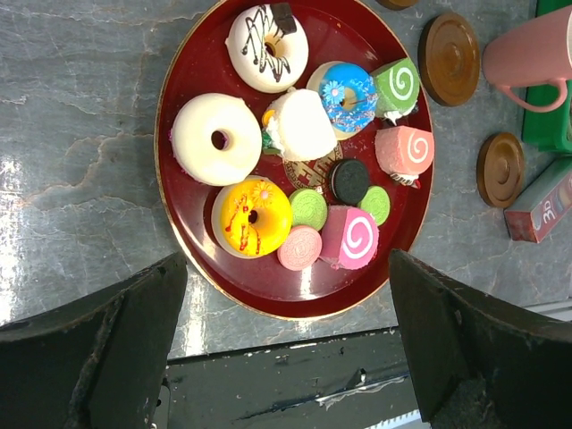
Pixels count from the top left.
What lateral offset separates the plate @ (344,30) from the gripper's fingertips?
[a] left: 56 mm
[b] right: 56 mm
b
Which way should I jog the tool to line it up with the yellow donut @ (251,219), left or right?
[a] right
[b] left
b
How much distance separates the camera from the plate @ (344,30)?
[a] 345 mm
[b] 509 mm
a
